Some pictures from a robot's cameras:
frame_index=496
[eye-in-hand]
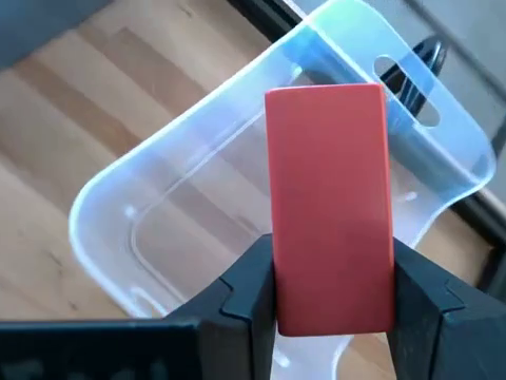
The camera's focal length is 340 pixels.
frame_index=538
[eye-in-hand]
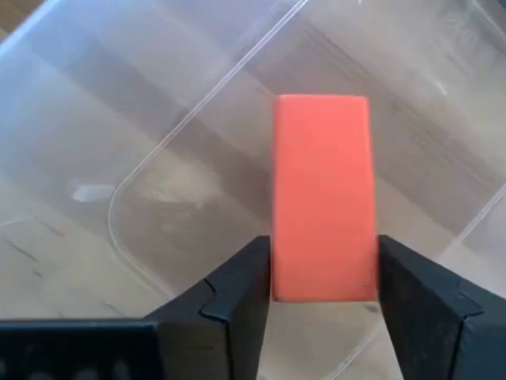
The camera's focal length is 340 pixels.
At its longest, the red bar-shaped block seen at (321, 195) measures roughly 63 mm.
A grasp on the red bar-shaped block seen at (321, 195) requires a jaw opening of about 30 mm.
